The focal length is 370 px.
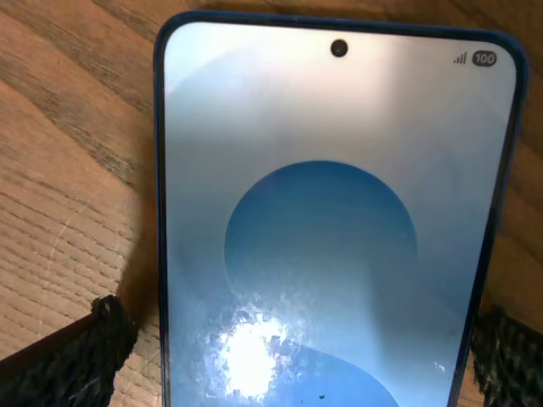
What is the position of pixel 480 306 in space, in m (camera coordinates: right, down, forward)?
(0.054, 0.027, 0.091)

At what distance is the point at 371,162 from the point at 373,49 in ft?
0.076

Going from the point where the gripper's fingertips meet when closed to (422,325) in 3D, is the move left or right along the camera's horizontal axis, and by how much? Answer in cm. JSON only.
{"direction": "right", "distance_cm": 3.0}

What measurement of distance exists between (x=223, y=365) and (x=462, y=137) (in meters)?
0.079

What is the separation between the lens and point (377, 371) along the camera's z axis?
90 mm

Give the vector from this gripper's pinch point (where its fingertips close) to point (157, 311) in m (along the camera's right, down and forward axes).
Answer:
(-0.037, -0.005, 0.006)

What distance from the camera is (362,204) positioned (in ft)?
0.265

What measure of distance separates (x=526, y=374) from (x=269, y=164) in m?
0.070

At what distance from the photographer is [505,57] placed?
0.232ft

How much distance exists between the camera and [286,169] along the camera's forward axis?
0.265 ft

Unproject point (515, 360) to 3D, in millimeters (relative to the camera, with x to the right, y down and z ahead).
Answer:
(53, 34, 76)

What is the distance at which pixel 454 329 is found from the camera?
8.6cm

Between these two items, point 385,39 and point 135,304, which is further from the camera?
point 135,304

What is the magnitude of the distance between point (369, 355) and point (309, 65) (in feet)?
0.229

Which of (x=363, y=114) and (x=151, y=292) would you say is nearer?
(x=363, y=114)

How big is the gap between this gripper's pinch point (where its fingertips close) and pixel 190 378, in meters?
0.030

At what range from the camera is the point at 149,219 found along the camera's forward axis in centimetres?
9.4

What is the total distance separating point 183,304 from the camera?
0.092 metres

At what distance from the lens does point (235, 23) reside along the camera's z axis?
7.5 cm

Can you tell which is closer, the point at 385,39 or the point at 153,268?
the point at 385,39

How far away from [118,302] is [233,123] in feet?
0.190

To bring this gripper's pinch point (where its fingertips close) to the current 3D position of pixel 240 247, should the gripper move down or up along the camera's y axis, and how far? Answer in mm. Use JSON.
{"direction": "up", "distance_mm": 24}

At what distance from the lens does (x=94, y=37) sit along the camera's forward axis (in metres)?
0.085

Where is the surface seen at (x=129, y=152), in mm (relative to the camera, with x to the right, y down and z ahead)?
(-34, -12, 91)

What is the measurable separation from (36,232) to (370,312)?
0.285 ft
